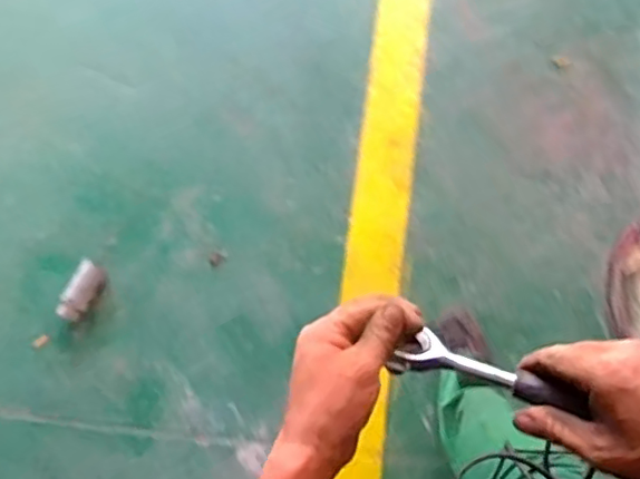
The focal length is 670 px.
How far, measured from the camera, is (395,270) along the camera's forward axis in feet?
4.804

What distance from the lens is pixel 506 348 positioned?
1408 millimetres

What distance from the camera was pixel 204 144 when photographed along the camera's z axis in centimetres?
157.8

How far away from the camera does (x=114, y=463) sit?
1.424m

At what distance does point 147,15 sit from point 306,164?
1.829ft

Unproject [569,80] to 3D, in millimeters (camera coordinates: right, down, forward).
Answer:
(596, -380, 1543)

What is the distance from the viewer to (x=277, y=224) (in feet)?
4.989

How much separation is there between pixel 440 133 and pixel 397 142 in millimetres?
108

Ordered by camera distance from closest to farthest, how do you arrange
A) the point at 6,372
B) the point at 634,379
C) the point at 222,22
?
the point at 634,379
the point at 6,372
the point at 222,22

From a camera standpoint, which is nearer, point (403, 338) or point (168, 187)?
point (403, 338)

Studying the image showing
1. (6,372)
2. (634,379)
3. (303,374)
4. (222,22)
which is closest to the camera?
(634,379)

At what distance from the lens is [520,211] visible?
1.511m

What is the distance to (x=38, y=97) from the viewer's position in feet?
5.318

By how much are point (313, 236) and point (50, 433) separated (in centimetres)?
67.8

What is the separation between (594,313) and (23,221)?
130.4 centimetres

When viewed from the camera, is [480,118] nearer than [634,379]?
No

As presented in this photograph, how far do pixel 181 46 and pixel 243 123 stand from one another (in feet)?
0.836

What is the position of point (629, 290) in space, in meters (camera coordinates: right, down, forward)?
(0.676, 0.111, 1.429)

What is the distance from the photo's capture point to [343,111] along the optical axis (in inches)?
61.86

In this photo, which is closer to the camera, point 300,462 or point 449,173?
point 300,462

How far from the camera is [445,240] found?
58.54 inches

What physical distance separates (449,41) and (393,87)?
19.2 centimetres

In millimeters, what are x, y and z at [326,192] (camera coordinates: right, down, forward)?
(15, -110, 1526)
